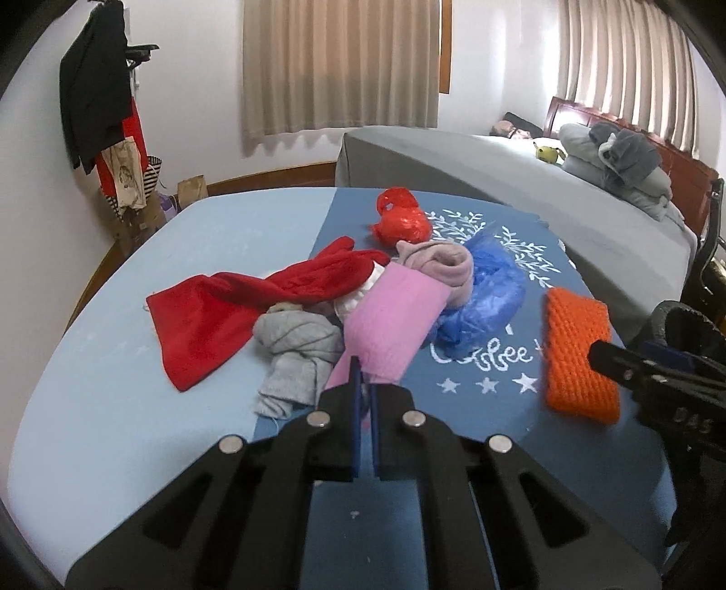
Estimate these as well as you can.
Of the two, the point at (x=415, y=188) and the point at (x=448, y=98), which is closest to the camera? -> The point at (x=415, y=188) is the nearer one.
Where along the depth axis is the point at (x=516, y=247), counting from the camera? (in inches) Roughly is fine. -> The camera is 12 in from the point at (x=516, y=247).
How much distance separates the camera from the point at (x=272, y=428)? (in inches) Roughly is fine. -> Roughly 5 in from the viewpoint.
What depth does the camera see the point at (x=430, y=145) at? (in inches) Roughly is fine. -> I'd estimate 41 in.
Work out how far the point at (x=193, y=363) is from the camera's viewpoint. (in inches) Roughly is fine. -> 6 in, roughly.
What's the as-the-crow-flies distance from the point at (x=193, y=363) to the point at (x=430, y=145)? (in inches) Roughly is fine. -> That's roughly 47 in.
